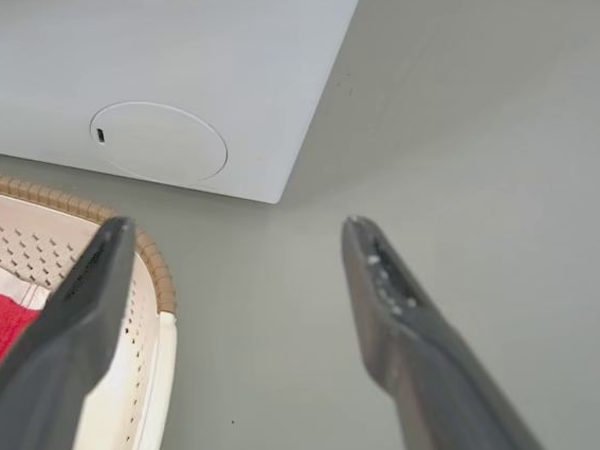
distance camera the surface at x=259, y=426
roughly 41 cm
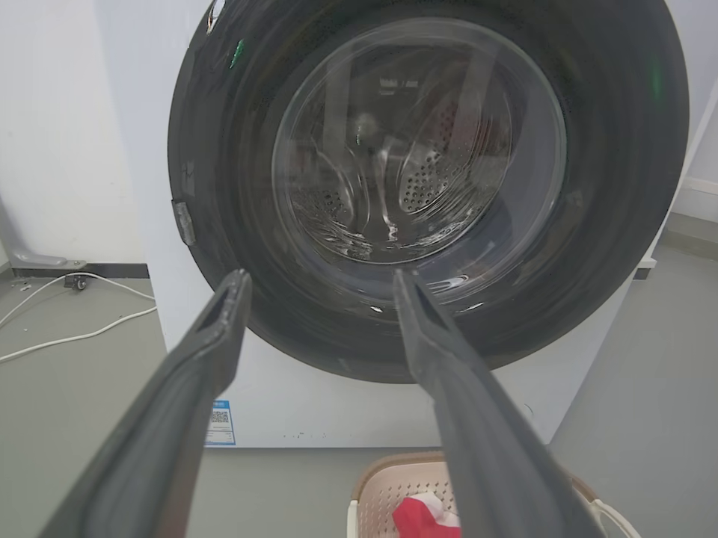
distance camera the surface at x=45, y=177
roughly 92 cm
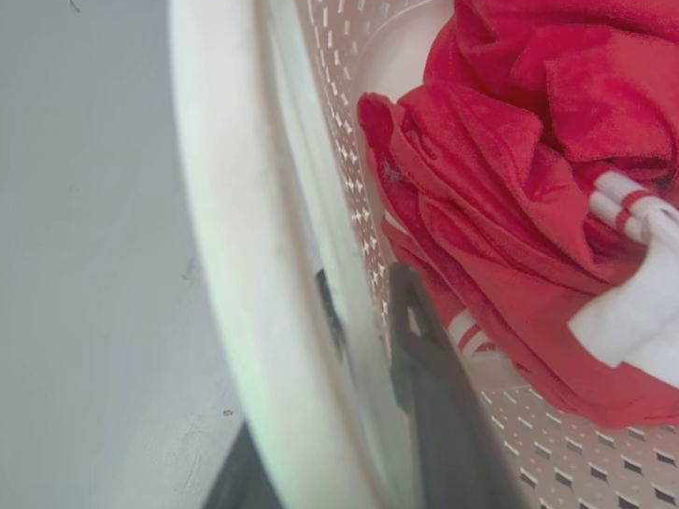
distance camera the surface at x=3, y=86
roughly 45 cm
